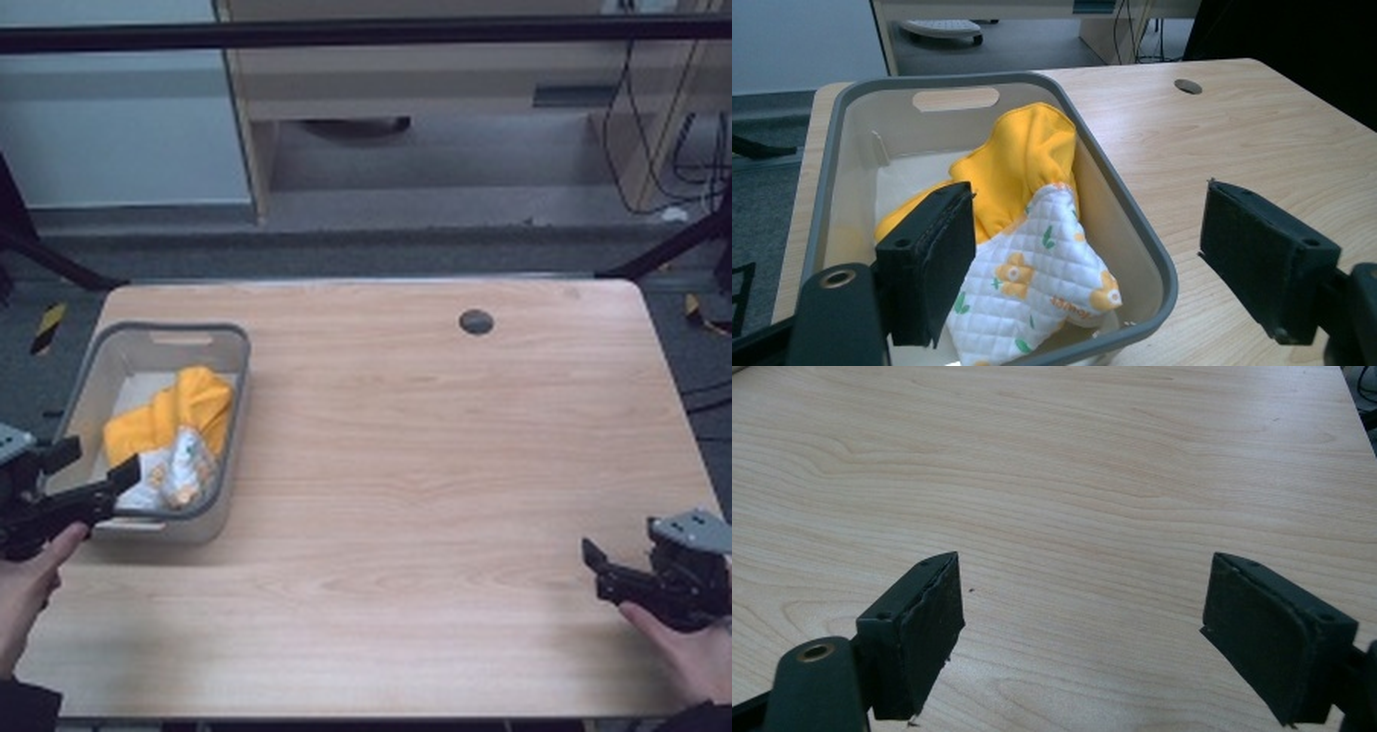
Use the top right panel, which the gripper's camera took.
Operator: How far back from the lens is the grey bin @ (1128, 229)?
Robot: 22.9 cm
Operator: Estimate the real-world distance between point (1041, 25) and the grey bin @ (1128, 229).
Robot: 219.9 cm
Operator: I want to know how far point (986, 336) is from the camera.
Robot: 21.3 cm
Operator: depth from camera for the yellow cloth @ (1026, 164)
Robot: 23.6 cm
